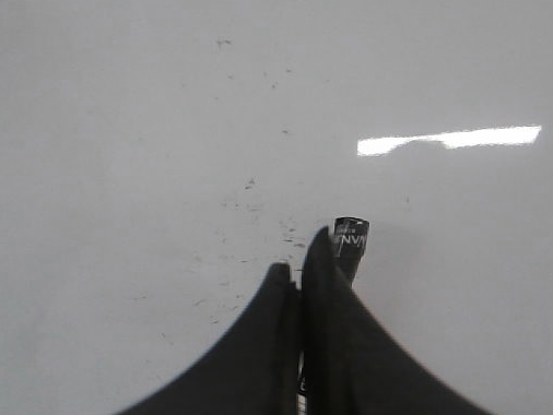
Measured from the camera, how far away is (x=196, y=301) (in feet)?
1.168

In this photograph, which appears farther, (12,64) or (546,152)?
(12,64)

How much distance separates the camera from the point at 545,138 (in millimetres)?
330

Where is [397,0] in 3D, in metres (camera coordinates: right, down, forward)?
(0.077, -0.133, 0.335)

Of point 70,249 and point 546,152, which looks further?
point 70,249

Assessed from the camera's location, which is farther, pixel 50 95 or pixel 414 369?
pixel 50 95

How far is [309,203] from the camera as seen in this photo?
0.346 m

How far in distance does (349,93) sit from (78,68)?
177mm

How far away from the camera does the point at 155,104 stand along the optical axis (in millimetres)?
351

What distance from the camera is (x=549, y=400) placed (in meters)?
0.338

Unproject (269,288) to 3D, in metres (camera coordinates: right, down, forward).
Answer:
(-0.001, 0.016, 0.110)

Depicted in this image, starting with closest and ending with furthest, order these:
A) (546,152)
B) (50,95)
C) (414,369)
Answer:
1. (414,369)
2. (546,152)
3. (50,95)

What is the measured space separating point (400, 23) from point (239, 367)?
12.02 inches

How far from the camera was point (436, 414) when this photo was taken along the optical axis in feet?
0.216

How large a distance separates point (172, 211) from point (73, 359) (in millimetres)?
116

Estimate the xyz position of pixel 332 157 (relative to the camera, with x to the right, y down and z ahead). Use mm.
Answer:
(36, -32, 343)

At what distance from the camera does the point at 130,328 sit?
1.183 ft

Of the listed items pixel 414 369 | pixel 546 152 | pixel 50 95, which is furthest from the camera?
pixel 50 95

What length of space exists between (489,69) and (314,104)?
0.113 meters

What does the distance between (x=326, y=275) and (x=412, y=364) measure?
0.107ft

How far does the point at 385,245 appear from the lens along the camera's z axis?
1.128ft

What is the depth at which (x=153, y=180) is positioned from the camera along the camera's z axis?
353mm

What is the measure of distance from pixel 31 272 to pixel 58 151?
0.081 m
